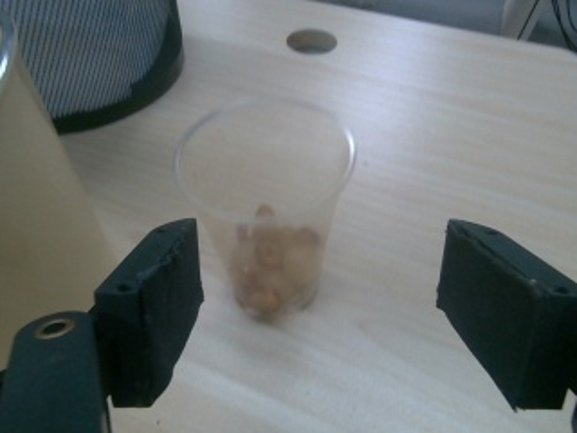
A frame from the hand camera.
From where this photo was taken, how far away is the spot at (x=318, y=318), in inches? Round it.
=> Roughly 8 in
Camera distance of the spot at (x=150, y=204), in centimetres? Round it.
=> Roughly 25 cm
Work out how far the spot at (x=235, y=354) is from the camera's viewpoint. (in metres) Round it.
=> Roughly 0.20 m
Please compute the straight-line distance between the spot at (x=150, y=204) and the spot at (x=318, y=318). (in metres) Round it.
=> Roughly 0.13 m
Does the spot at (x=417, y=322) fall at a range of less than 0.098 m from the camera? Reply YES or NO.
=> NO
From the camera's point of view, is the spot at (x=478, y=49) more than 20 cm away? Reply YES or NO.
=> YES
